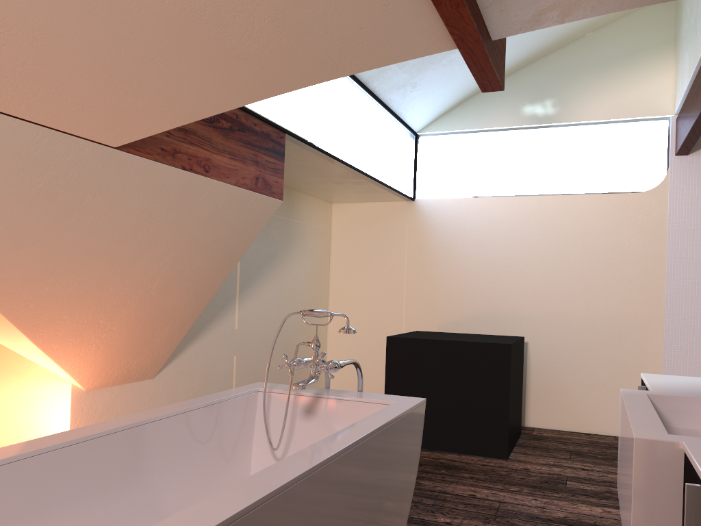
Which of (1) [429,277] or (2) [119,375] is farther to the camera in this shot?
(1) [429,277]

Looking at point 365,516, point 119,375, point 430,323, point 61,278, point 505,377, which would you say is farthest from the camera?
point 430,323

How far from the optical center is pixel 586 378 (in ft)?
16.0

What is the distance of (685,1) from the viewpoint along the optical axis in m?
4.31

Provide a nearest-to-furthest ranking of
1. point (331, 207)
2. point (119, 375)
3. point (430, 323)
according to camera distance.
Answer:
1. point (119, 375)
2. point (430, 323)
3. point (331, 207)

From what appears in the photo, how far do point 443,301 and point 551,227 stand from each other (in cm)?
109

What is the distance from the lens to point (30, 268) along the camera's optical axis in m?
2.15

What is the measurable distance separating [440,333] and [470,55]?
2.78 meters

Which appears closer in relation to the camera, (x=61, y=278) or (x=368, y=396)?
(x=61, y=278)

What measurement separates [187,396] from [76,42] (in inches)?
102

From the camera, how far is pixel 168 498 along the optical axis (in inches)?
82.0

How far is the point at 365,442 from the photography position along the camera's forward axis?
6.11ft

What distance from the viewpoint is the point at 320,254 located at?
5.51 meters

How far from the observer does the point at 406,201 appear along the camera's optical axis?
17.9 feet

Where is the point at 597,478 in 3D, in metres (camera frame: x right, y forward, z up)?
(1.50, 3.69, -1.16)

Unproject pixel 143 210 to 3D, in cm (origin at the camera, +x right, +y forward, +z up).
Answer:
(-82, 239, 30)

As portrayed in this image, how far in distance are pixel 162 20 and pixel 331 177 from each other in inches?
110

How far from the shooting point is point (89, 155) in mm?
2006

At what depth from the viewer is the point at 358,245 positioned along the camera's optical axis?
5.62 meters

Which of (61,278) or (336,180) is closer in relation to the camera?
(61,278)

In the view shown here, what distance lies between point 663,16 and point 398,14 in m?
3.77

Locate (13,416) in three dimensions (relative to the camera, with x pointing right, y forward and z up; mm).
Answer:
(-1710, 3076, -656)

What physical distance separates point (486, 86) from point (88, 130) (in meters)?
1.73
